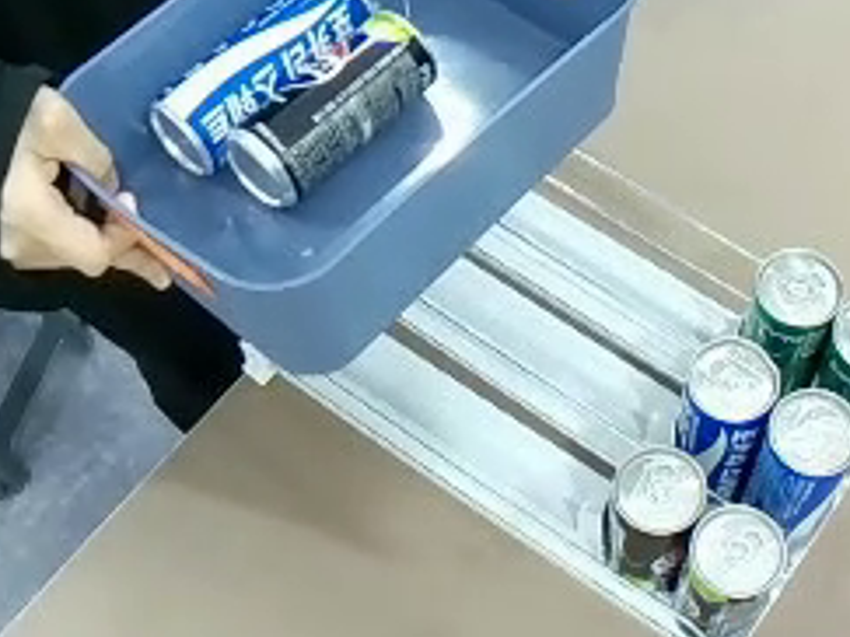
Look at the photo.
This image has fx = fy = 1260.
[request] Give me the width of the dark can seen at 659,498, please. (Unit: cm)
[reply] Close to 4.5cm.
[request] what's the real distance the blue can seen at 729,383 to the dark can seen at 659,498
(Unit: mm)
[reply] About 74mm apart.
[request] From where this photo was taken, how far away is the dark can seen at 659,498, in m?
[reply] Somewhere near 0.671m.
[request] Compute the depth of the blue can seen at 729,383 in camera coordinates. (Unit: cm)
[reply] It's roughly 68.4cm from the lens.
